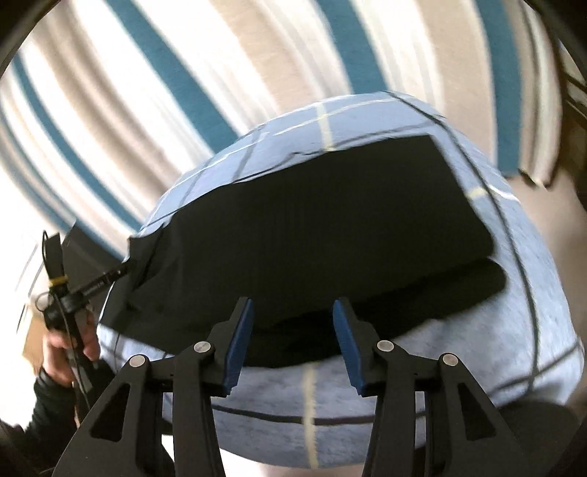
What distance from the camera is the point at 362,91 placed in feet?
1.531

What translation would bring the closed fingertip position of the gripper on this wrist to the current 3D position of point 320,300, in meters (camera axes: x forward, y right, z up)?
(0.024, 0.019, 0.000)

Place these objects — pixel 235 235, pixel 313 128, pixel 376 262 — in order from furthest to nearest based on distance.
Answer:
pixel 313 128 → pixel 235 235 → pixel 376 262

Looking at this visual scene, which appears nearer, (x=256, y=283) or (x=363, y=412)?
(x=363, y=412)

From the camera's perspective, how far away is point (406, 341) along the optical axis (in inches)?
4.58

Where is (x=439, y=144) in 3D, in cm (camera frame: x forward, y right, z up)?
(19.4, 16.4, 11.4)

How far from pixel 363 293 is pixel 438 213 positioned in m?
0.088

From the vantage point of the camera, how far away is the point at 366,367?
65 millimetres

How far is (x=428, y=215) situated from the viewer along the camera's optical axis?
0.152 meters

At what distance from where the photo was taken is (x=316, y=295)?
0.518ft

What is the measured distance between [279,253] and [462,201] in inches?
6.48

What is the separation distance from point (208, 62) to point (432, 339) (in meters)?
0.714

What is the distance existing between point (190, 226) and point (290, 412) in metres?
0.262

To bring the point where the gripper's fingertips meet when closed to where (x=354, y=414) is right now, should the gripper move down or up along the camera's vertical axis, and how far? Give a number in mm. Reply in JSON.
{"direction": "down", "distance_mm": 69}

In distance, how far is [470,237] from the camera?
126mm

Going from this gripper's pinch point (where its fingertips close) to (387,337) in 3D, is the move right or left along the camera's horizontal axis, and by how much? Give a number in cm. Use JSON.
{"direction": "right", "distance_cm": 5.8}

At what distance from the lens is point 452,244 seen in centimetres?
13.1

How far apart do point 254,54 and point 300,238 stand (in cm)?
51.7

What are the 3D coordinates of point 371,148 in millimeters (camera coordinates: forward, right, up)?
(227, 90, 110)

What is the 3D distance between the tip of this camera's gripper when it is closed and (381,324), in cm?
5.7

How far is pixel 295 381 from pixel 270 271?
91 millimetres

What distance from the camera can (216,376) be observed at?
6.4cm

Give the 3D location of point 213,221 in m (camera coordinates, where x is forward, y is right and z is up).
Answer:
(0.273, -0.097, 0.031)

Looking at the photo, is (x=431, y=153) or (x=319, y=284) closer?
(x=319, y=284)

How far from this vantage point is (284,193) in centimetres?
24.0

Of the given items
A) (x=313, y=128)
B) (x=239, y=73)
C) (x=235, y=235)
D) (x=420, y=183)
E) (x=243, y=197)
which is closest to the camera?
(x=420, y=183)

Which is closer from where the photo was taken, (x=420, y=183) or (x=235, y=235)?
(x=420, y=183)
